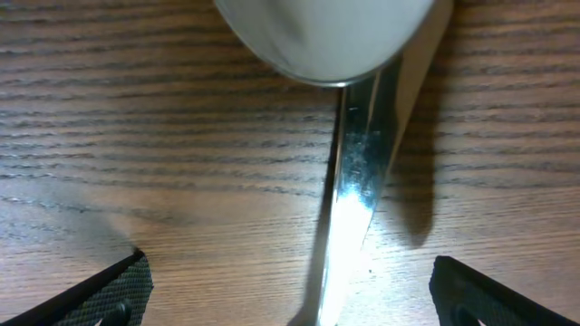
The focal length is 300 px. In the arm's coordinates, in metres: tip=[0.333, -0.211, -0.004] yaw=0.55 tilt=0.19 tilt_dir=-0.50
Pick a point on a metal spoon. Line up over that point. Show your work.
Metal spoon: at (356, 172)
Spot straight below the gripper: (285, 257)
Error right in the image ≈ 0.018 m
Error up in the image ≈ 0.036 m
Image right, in the arm's axes = (cos(yaw), sin(yaw)) = (cos(0.55), sin(0.55)) = (0.853, 0.523)
Image up, in the arm's axes = (-sin(yaw), cos(yaw)) = (-0.523, 0.853)
Move = error right × image right + error up × image up = 0.018 × (0.853, 0.523) + 0.036 × (-0.523, 0.853) = (-0.003, 0.040) m
Target = tip + move = (0.333, -0.211) + (-0.003, 0.040) = (0.330, -0.171) m
Length of the move = √((-0.003)² + 0.040²) = 0.040 m
Lined up already (within 0.02 m)? 0.040 ≥ 0.02, so no
